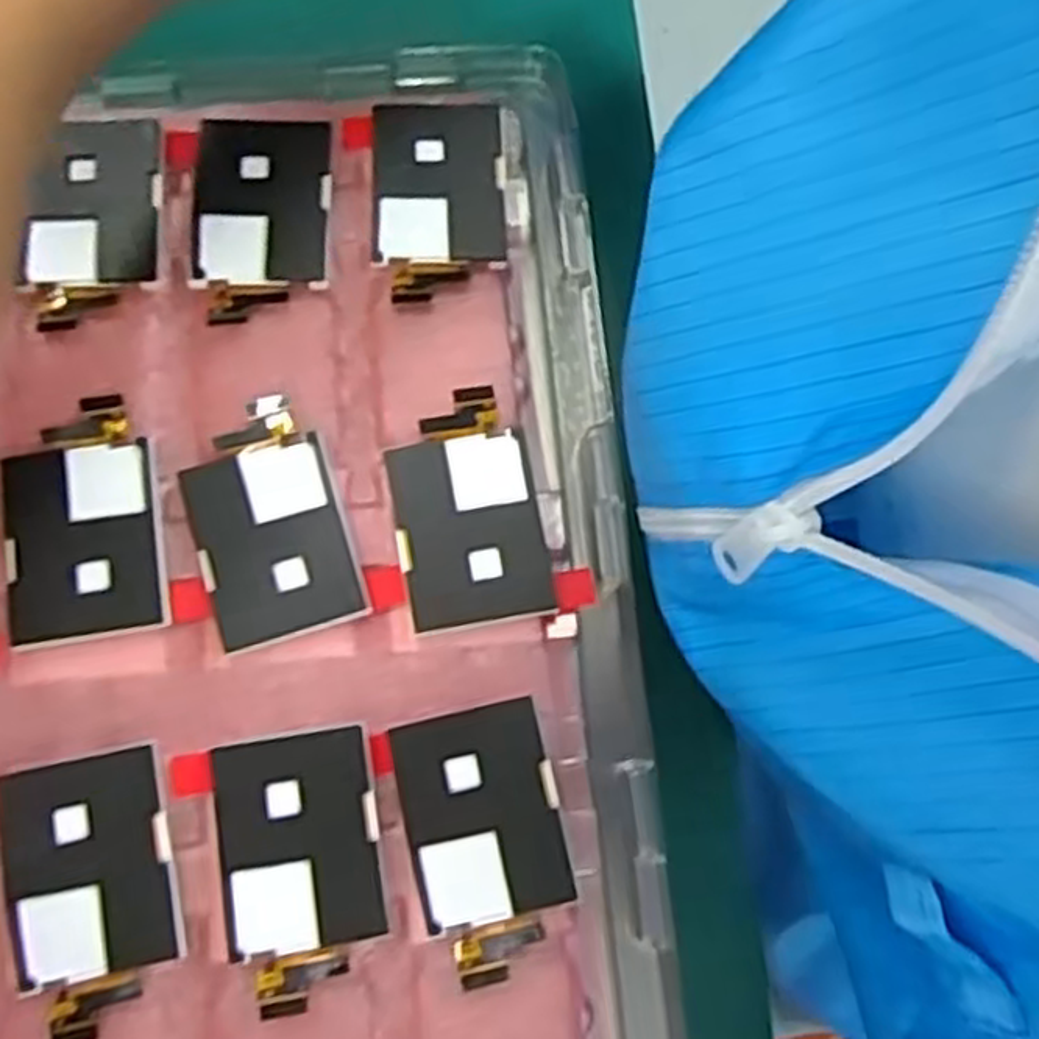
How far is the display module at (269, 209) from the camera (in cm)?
27.6
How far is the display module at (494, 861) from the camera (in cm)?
23.8
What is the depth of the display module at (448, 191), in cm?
28.0
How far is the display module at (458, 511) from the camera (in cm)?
25.9
